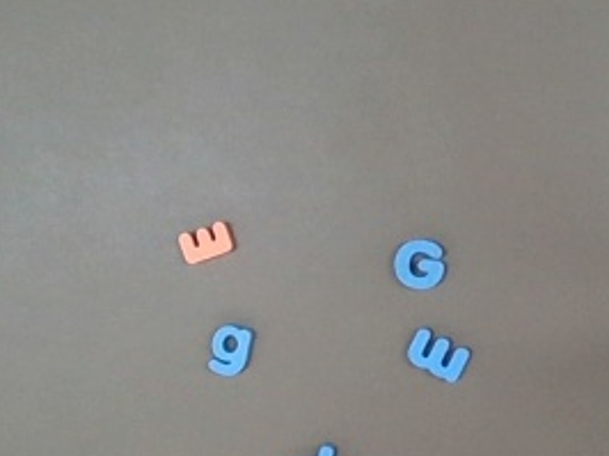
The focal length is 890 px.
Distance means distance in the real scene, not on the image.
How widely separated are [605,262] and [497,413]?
0.121m

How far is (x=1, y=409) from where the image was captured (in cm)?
61.8

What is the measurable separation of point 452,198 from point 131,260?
0.214 meters

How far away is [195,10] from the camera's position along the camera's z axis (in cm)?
58.8

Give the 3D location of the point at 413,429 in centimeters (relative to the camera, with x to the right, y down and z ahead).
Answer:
(7.2, 13.4, 57.5)

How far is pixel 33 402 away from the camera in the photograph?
0.615m

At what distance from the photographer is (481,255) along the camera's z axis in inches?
22.23

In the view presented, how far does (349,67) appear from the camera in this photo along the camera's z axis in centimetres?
57.4

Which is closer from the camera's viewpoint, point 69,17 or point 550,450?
point 550,450

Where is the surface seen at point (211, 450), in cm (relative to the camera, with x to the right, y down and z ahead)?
(-6.1, 15.0, 59.7)

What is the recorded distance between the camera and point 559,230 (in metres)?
0.556

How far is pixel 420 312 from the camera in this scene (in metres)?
0.572

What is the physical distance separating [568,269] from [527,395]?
87 millimetres

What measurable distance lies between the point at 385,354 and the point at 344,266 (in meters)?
0.063

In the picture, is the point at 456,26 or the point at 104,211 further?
the point at 104,211

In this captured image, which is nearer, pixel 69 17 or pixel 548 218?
pixel 548 218

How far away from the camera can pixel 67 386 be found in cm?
61.1

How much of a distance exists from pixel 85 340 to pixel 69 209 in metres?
0.087

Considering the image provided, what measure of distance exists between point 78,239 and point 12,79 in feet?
0.364

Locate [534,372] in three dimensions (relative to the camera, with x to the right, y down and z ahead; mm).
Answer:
(150, 94, 562)

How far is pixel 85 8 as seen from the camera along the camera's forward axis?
0.599 m
